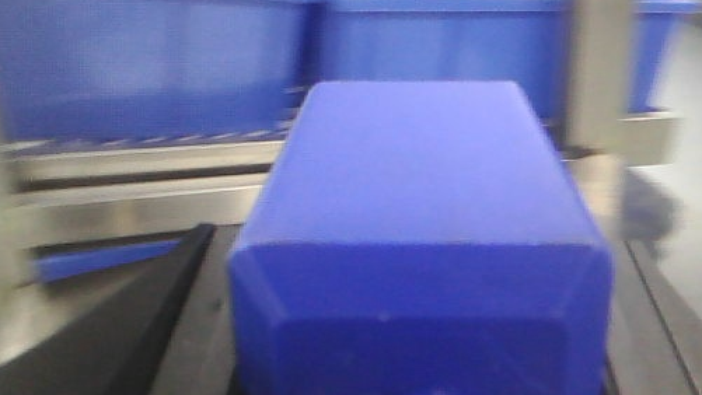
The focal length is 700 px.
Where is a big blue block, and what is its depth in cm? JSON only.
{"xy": [422, 245], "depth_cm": 7.8}
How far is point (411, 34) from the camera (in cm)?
70.5
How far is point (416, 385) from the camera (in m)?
0.08
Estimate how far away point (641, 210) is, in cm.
68.9
